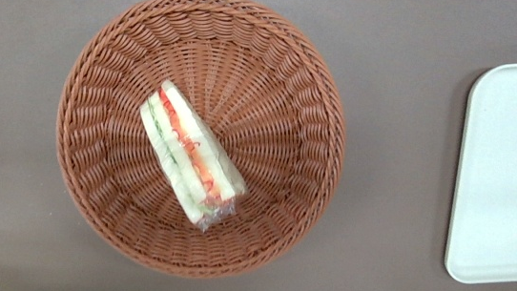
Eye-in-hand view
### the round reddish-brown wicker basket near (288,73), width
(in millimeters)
290 millimeters

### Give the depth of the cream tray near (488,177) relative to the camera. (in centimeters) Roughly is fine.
44 centimeters

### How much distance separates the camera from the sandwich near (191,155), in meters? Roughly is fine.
0.33 meters

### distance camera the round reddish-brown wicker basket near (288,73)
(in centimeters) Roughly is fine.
38 centimeters

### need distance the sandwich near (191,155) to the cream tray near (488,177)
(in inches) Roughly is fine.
14 inches

